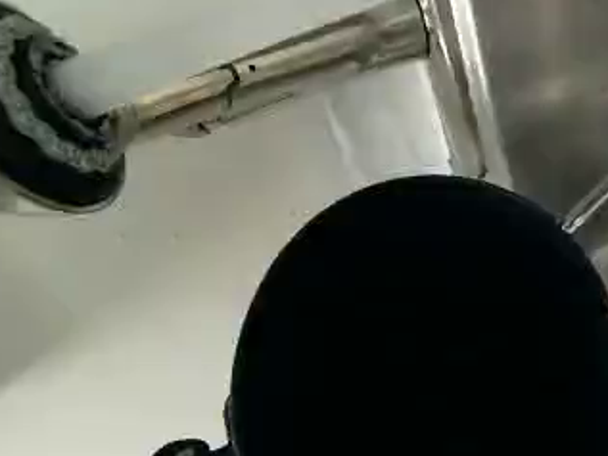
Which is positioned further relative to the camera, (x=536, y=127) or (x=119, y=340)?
(x=119, y=340)

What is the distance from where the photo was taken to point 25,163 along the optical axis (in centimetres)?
10.8

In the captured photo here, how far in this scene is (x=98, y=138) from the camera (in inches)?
4.79

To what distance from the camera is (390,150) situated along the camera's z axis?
1.419ft

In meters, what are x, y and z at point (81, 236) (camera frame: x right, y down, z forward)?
(-0.186, 0.009, 0.469)

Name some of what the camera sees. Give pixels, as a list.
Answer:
- black cup [428,359]

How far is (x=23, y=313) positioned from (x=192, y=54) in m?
0.457

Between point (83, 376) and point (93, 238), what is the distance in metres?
0.158

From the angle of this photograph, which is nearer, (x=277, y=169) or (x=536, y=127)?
(x=536, y=127)

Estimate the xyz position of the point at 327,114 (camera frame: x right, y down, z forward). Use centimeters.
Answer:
(2.2, -10.1, 42.2)

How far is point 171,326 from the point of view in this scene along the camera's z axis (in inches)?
20.50

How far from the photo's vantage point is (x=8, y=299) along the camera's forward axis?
48.8 cm

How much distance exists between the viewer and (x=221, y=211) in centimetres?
47.3

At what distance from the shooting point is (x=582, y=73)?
280 millimetres

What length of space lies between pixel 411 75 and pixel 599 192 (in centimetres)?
19.1

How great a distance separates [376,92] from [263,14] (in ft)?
1.034

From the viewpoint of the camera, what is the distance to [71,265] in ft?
1.574
